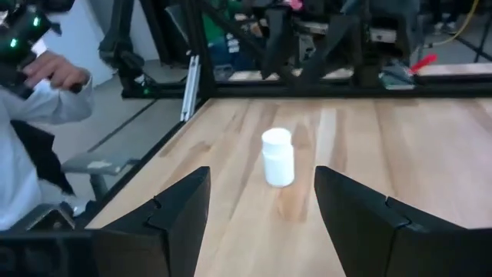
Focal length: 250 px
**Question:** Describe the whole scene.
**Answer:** A small white bottle stands on a light wooden tabletop, with two dark gripper fingers in the foreground. Behind it are black frame bars and blurry dark equipment. At the left, a person in a light long-sleeved top is partly visible, with a hand near a dark device with small green lights.

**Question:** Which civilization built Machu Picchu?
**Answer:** The Inca civilization built Machu Picchu.

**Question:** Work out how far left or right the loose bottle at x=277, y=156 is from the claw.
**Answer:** Right 29 mm.

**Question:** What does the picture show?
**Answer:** It shows a gripper's view of a small white bottle on a wooden table, with a person partly visible at the left.

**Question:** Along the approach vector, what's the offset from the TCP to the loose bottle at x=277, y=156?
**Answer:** 186 mm.

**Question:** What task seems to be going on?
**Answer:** The gripper seems to be approaching the white bottle, perhaps to pick it up.

